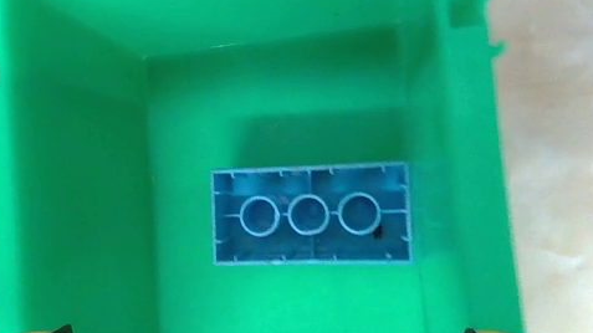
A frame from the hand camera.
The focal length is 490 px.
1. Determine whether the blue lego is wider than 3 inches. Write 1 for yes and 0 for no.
0
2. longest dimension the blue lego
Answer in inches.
~2.5 inches.
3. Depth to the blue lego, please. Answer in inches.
~6.1 inches.
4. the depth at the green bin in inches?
~6.7 inches.
